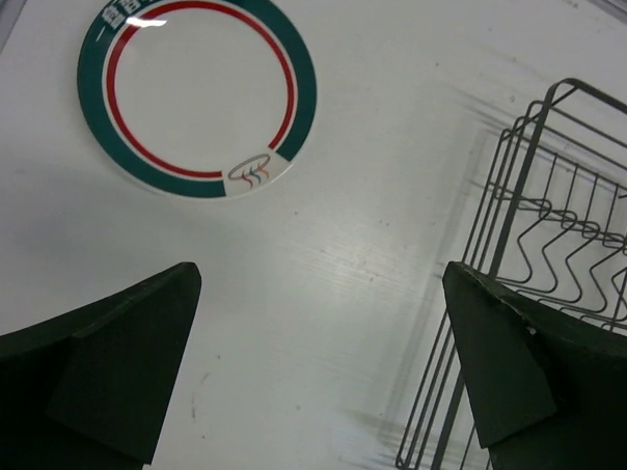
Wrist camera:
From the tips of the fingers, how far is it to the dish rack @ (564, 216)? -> 41.0 centimeters
